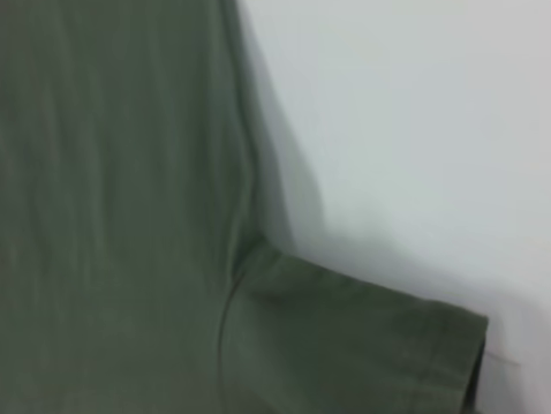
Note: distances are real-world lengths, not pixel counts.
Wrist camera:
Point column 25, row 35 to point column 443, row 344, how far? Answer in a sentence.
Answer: The 3D distance between point column 25, row 35 and point column 443, row 344 comes to 384 mm.
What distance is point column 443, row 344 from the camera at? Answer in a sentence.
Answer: Point column 443, row 344 has a depth from the camera of 261 mm.
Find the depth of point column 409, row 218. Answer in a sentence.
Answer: In this image, the depth of point column 409, row 218 is roughly 292 mm.
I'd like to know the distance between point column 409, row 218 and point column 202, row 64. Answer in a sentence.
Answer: The Euclidean distance from point column 409, row 218 to point column 202, row 64 measures 161 mm.
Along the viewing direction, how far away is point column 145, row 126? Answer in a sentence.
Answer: The distance between the lens and point column 145, row 126 is 402 mm.
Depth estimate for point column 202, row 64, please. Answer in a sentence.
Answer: In this image, the depth of point column 202, row 64 is roughly 390 mm.
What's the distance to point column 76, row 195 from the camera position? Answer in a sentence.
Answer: In this image, the depth of point column 76, row 195 is roughly 419 mm.
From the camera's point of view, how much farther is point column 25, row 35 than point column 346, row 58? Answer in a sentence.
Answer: The depth offset of point column 25, row 35 relative to point column 346, row 58 is 168 mm.
